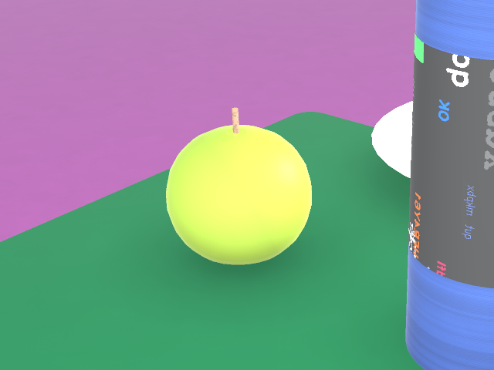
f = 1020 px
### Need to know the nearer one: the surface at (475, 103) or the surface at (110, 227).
the surface at (475, 103)

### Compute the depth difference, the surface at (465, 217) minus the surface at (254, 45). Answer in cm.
-284.3 cm

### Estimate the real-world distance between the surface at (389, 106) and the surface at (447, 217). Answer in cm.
233.4 cm

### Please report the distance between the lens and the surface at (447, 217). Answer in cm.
32.0 cm

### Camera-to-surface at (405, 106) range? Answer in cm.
52.8 cm

